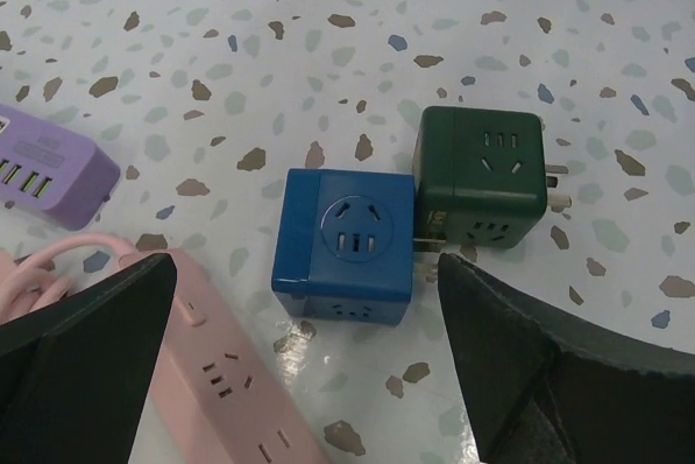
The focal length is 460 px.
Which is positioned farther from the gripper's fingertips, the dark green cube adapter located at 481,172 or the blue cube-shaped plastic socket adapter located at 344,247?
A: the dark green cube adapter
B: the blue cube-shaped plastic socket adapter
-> A
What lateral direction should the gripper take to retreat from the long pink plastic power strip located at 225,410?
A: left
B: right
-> B
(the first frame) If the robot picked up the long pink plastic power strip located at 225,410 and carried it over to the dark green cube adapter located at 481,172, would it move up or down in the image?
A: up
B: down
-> A
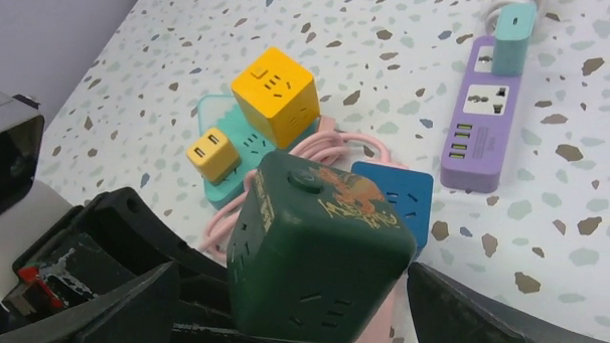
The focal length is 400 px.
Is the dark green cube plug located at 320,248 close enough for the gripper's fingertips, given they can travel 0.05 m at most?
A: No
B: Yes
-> B
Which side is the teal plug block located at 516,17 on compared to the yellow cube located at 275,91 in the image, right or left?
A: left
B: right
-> B
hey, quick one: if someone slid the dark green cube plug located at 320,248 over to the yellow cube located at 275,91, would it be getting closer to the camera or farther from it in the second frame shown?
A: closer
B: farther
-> B
